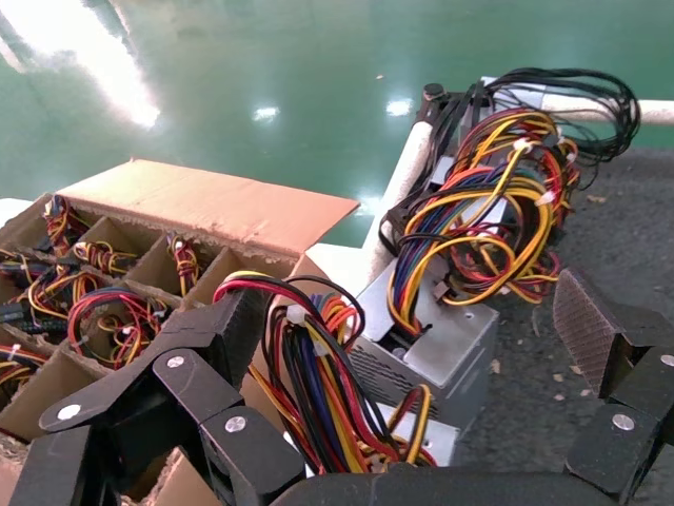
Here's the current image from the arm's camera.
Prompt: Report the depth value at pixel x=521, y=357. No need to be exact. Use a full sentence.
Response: Along the camera's viewing axis, pixel x=521, y=357 is 409 mm out.

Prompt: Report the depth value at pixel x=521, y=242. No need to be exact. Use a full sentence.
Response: Along the camera's viewing axis, pixel x=521, y=242 is 256 mm out.

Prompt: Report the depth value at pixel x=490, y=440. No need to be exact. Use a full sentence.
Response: Along the camera's viewing axis, pixel x=490, y=440 is 370 mm out.

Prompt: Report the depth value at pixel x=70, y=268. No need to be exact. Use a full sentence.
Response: Along the camera's viewing axis, pixel x=70, y=268 is 526 mm out.

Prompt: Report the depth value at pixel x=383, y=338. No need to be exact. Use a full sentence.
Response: Along the camera's viewing axis, pixel x=383, y=338 is 294 mm out.

